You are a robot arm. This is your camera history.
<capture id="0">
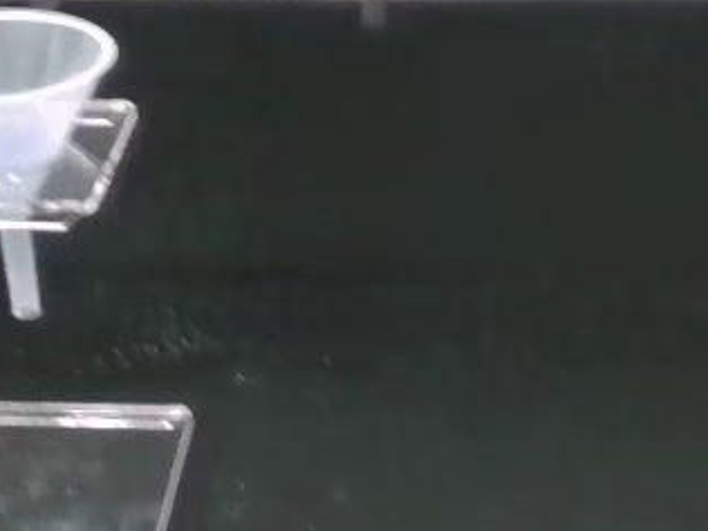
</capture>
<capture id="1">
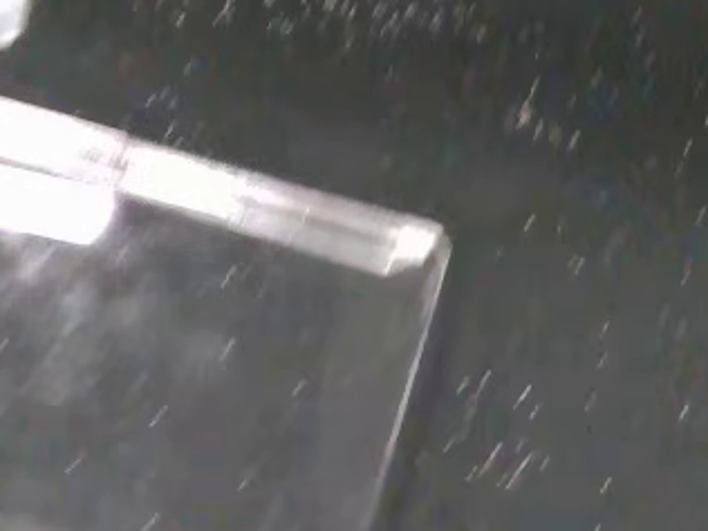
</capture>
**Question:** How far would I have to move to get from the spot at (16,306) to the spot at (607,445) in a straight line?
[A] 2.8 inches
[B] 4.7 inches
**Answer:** B

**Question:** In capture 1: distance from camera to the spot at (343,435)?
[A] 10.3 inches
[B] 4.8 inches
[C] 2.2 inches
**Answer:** A

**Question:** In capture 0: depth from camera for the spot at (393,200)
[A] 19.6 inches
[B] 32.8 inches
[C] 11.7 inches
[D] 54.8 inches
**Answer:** B

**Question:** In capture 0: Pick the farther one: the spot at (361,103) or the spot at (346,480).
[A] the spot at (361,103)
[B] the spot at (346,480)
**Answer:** A

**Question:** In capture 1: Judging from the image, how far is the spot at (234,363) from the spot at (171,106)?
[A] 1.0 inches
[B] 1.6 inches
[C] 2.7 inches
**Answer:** C

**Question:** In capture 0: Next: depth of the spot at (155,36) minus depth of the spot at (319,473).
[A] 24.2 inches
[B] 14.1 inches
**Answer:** B

